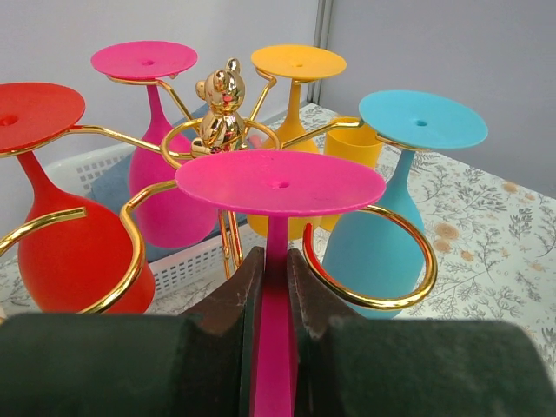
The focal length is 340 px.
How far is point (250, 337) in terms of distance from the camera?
87 mm

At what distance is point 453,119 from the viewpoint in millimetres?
198

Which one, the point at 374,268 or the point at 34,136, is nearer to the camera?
the point at 34,136

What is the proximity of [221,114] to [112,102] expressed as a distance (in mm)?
424

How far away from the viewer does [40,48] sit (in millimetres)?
420

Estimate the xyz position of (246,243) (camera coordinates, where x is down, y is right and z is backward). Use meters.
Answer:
(0.042, -0.047, -0.467)

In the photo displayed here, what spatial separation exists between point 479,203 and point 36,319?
722 millimetres

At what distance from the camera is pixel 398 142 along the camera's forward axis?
0.178 m

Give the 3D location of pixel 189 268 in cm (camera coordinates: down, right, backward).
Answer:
(6.8, -11.1, -41.6)

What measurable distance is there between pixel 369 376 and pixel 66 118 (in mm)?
199

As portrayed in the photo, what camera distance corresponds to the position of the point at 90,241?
8.85 inches

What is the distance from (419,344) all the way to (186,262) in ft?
1.269

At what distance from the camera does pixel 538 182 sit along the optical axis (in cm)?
70.6

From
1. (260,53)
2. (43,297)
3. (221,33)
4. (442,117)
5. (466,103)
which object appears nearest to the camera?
(442,117)

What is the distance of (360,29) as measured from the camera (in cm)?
79.6

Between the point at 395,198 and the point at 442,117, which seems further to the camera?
the point at 395,198

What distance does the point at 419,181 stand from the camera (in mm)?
676

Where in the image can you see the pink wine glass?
(280,181)
